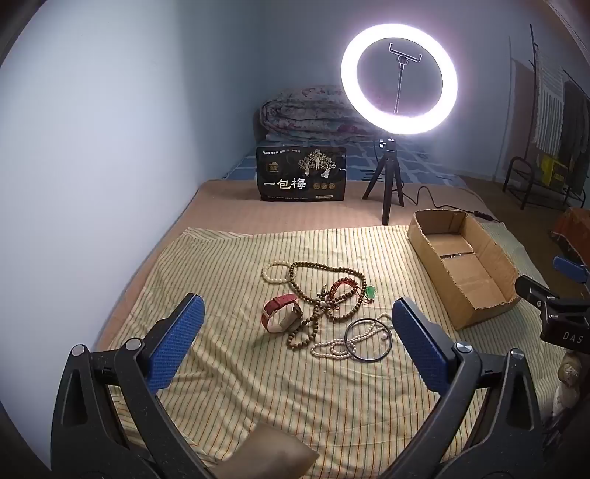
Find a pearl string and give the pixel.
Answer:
(332, 345)

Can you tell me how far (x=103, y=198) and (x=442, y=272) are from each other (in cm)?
62.1

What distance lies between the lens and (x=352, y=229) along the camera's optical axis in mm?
497

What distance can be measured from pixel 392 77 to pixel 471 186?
66.79 inches

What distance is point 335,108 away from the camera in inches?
43.01

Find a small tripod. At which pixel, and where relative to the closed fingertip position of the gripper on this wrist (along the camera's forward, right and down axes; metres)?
[389, 169], offset (0.360, 0.220, -0.184)

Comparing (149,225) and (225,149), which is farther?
(225,149)

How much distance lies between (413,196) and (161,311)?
71.1 centimetres

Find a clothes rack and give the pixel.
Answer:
[546, 147]

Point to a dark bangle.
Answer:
(368, 340)

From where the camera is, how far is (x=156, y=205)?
48.3 centimetres

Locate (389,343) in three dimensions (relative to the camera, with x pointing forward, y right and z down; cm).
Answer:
(27.8, 13.3, 15.8)

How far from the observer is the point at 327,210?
0.572m

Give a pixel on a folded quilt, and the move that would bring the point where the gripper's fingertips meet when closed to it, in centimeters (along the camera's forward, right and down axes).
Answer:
(305, 114), offset (99.7, 5.4, -68.0)

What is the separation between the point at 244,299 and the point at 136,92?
0.505m

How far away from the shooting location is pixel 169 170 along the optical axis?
0.523 m

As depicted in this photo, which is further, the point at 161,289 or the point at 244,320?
the point at 161,289

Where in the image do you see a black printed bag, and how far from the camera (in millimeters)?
(302, 175), 582 millimeters

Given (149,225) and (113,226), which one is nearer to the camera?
(113,226)

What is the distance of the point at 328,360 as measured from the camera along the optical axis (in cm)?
26.8

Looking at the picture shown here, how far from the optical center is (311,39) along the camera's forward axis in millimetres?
1089

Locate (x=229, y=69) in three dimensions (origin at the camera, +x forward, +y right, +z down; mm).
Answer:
(768, -285, -704)

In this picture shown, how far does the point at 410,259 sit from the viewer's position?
410mm
